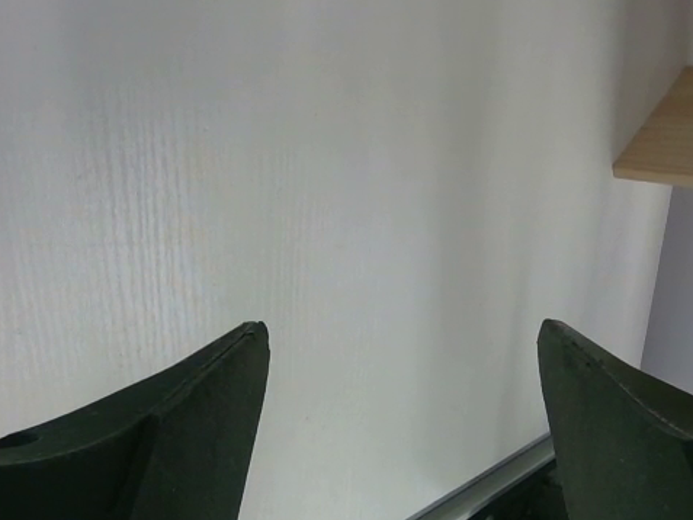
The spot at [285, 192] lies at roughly 12.4 in from the camera.
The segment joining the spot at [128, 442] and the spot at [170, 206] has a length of 8.2 in.
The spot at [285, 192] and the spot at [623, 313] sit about 20.4 in from each other.
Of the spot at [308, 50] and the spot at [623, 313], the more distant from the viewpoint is the spot at [623, 313].
